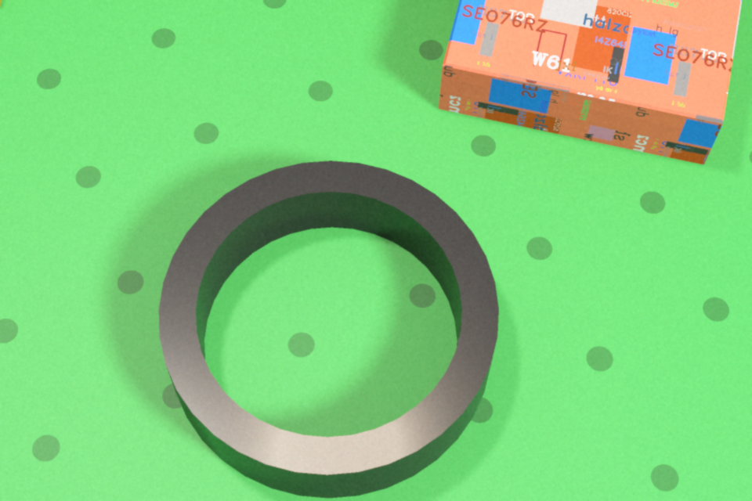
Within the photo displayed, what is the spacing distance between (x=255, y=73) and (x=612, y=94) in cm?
11.8

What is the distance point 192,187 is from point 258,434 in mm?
96

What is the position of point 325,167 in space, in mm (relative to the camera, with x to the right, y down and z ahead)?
(-15, -25, 414)

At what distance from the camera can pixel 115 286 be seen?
42.3 cm

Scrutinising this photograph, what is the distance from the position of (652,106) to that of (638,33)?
2.7 centimetres

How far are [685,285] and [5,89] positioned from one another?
22.8cm

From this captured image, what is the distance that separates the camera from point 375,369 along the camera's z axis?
41.2 centimetres

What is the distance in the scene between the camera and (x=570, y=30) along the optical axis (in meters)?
0.432

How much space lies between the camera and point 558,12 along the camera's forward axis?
17.11 inches

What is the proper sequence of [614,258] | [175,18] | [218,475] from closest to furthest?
[218,475] < [614,258] < [175,18]

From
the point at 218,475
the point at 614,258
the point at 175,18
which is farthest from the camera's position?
the point at 175,18

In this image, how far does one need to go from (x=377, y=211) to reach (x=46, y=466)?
0.122 meters

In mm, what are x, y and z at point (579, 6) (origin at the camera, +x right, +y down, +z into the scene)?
(64, -77, 436)

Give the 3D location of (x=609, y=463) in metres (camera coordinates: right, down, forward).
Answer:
(0.068, 0.062, 0.400)

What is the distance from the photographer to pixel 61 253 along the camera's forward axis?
1.401 ft

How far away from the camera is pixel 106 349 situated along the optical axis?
0.414 m

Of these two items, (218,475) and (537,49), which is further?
(537,49)

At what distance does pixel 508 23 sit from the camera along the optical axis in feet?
1.419

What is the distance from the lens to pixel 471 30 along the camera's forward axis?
0.431m

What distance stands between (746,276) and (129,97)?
205 mm

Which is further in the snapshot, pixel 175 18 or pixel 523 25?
pixel 175 18

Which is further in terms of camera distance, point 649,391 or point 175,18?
point 175,18

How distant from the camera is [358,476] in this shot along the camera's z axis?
377mm
